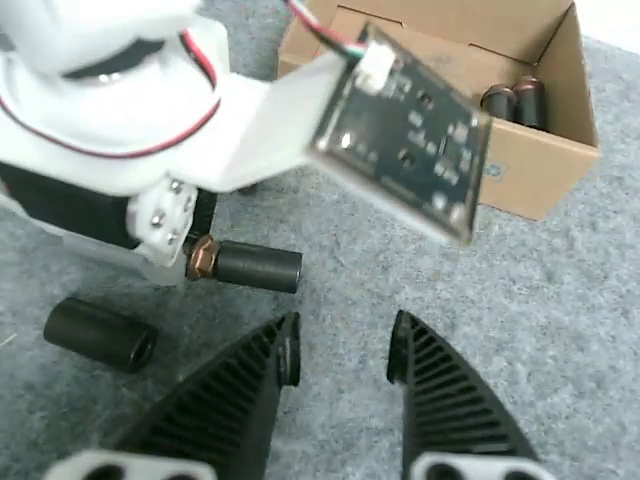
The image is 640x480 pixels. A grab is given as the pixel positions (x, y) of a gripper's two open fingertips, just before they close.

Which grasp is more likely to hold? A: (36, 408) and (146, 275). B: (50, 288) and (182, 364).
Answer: B

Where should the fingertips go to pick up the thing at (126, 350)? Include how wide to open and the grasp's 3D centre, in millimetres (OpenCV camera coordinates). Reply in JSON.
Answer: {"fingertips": [[13, 296], [198, 382]], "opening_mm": 79, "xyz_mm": [-85, 37, 169]}

